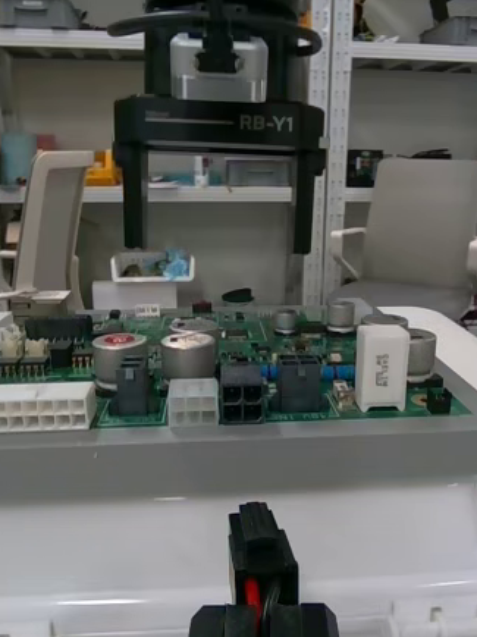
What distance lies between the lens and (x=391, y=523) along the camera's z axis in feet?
0.58

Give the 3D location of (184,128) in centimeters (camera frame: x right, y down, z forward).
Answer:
(-2.8, -9.9, 31.3)

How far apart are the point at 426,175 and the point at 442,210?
0.558ft

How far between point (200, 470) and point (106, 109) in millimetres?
2894

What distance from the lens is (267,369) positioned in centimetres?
20.7

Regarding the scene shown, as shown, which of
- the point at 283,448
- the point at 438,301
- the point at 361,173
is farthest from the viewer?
the point at 361,173

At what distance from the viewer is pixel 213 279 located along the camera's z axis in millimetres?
2941

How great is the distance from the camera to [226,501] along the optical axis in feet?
0.57

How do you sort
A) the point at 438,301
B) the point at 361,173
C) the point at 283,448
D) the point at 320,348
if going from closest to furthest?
the point at 283,448
the point at 320,348
the point at 438,301
the point at 361,173

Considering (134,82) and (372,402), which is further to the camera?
(134,82)

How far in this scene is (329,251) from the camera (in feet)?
8.70

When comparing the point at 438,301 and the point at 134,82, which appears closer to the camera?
the point at 438,301

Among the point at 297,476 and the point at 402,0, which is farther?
the point at 402,0

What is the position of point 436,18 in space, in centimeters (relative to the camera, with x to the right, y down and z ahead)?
(92.1, -139.3, 270.5)

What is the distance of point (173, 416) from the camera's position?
17.0cm

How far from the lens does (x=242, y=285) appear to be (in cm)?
296.3

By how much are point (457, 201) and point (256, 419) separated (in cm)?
241.3

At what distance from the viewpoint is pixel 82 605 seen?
0.564 feet

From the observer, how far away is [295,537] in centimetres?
17.4

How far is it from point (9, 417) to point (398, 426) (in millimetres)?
114

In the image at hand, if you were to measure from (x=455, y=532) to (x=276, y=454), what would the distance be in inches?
2.64

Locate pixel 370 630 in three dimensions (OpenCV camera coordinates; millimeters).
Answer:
(43, 102, 177)

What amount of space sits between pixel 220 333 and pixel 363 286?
2.25 metres
